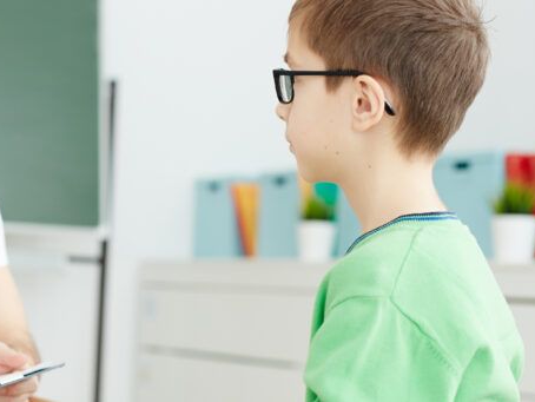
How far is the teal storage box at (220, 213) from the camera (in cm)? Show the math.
Edge pixels: (215, 178), (217, 258)
True size ≈ 23.4 cm
Apparent size = √((217 - 215)² + (258 - 178)²) = 80 px
Focal length ≈ 1250 px
Depth = focal length · true size / apparent size = 1250 · 23.4 / 80 = 365.6 cm
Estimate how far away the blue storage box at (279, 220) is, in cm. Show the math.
Edge pixels: (280, 172), (278, 258)
True size ≈ 23.8 cm
Apparent size = √((280 - 278)² + (258 - 172)²) = 86 px
Depth = focal length · true size / apparent size = 1250 · 23.8 / 86 = 345.9 cm
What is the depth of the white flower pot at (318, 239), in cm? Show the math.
Edge pixels: (316, 220), (316, 263)
True size ≈ 10.9 cm
Apparent size = 263 - 220 = 43 px
Depth = focal length · true size / apparent size = 1250 · 10.9 / 43 = 316.9 cm
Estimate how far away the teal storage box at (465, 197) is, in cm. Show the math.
Edge pixels: (487, 150), (487, 257)
True size ≈ 24.5 cm
Apparent size = 257 - 150 = 107 px
Depth = focal length · true size / apparent size = 1250 · 24.5 / 107 = 286.2 cm
